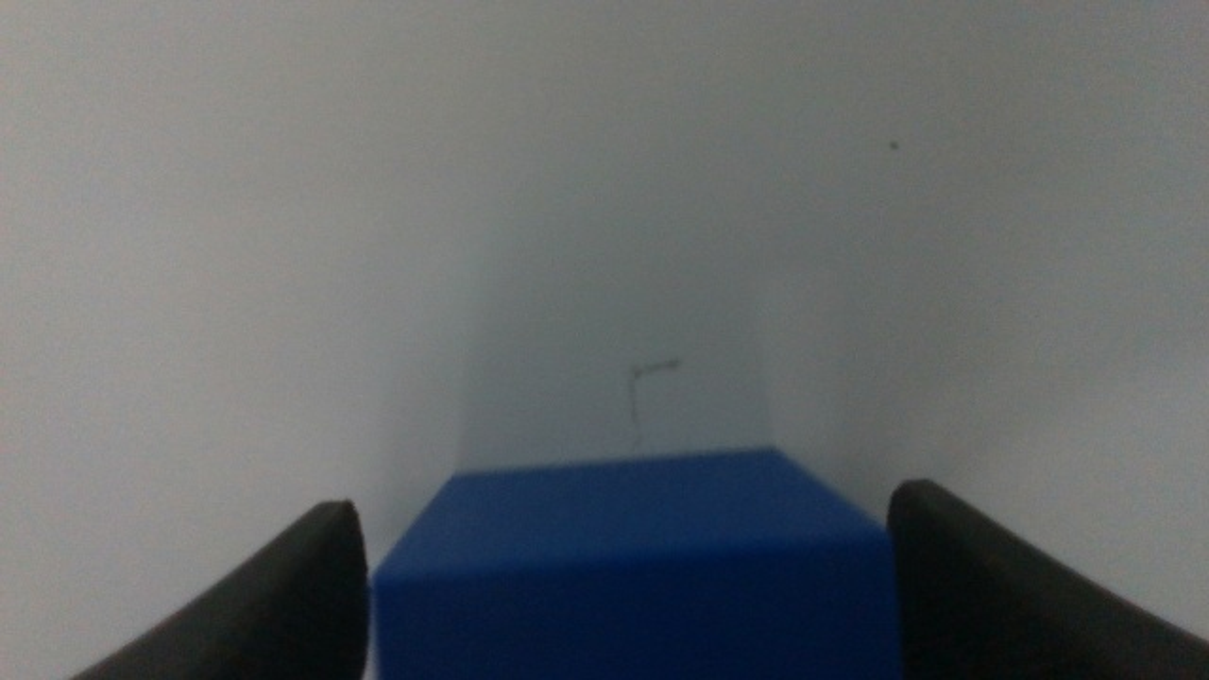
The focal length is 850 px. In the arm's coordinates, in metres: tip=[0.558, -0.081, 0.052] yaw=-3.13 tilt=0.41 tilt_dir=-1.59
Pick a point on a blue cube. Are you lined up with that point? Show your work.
Blue cube: pixel (633, 565)
Spot straight below the gripper: (640, 549)
Error right in the picture ≈ -0.001 m
Error up in the picture ≈ 0.002 m
Picture right, in the arm's axes = (cos(yaw), sin(yaw)) = (cos(-3.13), sin(-3.13)) = (-1.000, -0.012)
Picture up, in the arm's axes = (-sin(yaw), cos(yaw)) = (0.012, -1.000)
Move = error right × picture right + error up × picture up = -0.001 × (-1.000, -0.012) + 0.002 × (0.012, -1.000) = (0.001, -0.002) m
Goal = tip + move = (0.558, -0.081) + (0.001, -0.002) = (0.559, -0.083) m
Length of the move = √(0.001² + (-0.002)²) = 0.002 m
Lined up (within 0.02 m)? 0.002 < 0.02, so yes
